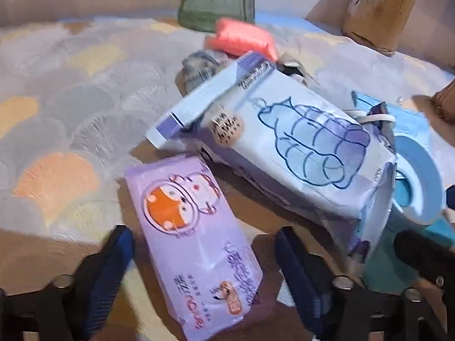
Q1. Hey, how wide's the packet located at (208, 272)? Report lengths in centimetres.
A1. The width of the packet located at (208, 272) is 4.0 centimetres.

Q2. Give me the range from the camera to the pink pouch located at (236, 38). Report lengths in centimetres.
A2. Along the camera's viewing axis, the pink pouch located at (236, 38) is 20.4 centimetres out.

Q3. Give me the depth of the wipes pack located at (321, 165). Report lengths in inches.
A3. The distance between the lens and the wipes pack located at (321, 165) is 4.1 inches.

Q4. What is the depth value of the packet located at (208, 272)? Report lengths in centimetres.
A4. The camera is separated from the packet located at (208, 272) by 9.5 centimetres.

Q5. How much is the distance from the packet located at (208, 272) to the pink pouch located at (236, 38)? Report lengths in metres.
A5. The estimated distance from the pink pouch located at (236, 38) to the packet located at (208, 272) is 0.185 metres.

